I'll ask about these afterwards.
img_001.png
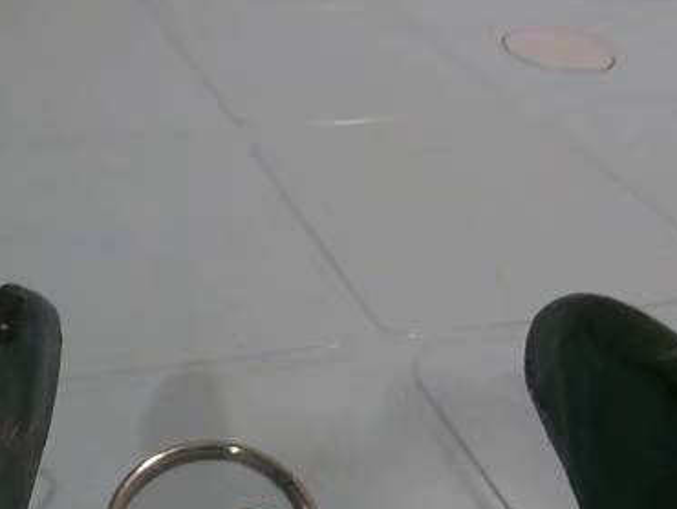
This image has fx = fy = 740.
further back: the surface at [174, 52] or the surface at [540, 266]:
The surface at [174, 52].
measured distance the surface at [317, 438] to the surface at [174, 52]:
0.210 metres.
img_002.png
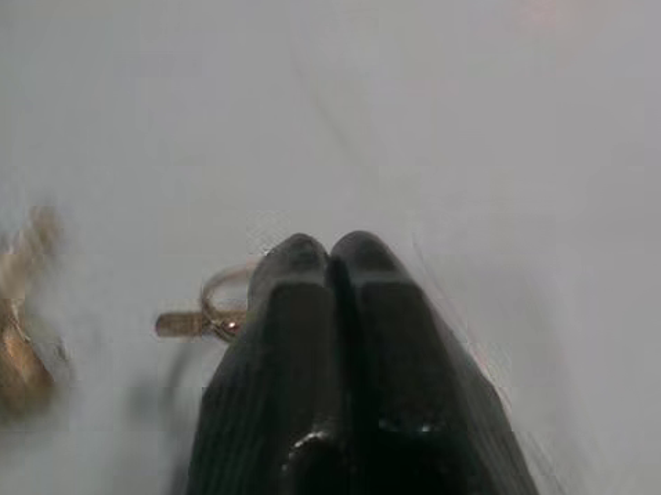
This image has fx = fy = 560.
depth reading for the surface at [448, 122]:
0.227 metres.
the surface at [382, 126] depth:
0.218 metres.
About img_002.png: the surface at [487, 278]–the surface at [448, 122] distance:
0.084 metres.
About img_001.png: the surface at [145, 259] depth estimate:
0.206 metres.
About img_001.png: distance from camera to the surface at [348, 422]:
0.169 metres.
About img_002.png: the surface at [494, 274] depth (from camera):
0.169 metres.
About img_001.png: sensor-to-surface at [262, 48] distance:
0.329 metres.
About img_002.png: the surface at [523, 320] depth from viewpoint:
0.158 metres.
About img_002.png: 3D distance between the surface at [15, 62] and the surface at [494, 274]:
0.196 metres.
